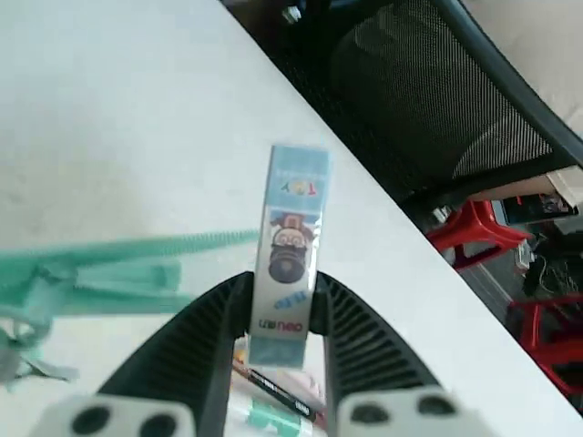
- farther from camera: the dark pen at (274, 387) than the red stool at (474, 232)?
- nope
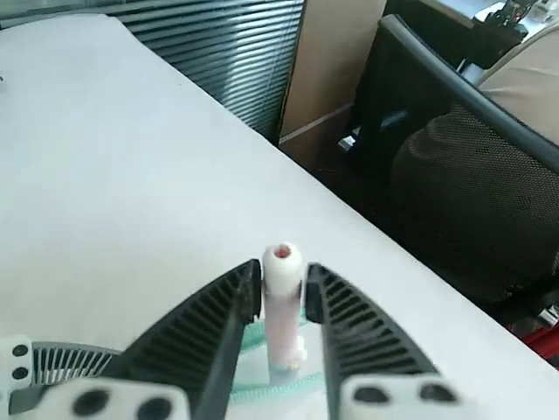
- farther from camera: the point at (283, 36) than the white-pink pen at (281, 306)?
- yep
